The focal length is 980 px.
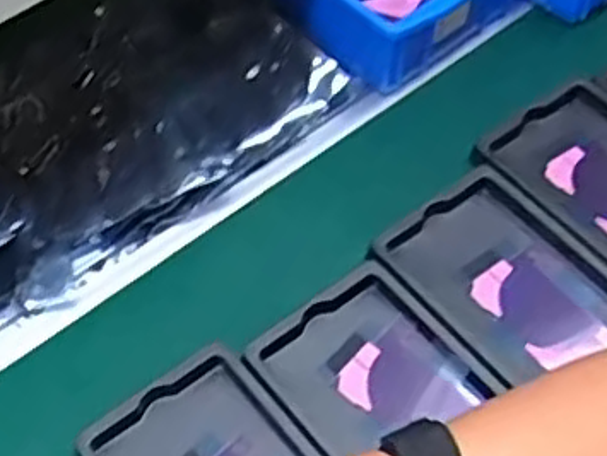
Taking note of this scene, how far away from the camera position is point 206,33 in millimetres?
616

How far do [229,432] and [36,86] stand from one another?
282 millimetres

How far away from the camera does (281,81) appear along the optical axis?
0.582 m

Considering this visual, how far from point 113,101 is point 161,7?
0.072 metres

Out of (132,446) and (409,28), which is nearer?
(132,446)

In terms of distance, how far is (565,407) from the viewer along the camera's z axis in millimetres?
376

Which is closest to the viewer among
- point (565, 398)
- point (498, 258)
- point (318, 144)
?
point (565, 398)

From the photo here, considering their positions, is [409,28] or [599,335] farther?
[409,28]

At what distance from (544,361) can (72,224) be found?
270 mm

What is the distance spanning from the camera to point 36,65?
2.154 feet

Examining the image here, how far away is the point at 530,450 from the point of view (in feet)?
1.214

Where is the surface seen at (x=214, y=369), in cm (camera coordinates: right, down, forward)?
(-4.6, 7.4, 50.7)

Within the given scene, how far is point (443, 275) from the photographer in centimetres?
54.0

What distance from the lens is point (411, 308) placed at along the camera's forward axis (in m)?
0.525

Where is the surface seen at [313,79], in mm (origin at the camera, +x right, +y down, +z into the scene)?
(6, -91, 600)

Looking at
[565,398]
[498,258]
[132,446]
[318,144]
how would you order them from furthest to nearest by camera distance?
[318,144]
[498,258]
[132,446]
[565,398]

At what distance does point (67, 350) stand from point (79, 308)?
0.050 meters

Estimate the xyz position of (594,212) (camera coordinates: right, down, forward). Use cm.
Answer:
(16.5, -0.9, 57.0)

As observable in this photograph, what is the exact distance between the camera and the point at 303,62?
0.595 meters

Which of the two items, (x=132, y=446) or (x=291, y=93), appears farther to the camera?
(x=291, y=93)

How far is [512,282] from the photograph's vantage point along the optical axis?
0.543 meters

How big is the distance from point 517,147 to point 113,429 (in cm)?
28.7

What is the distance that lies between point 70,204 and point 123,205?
0.113ft
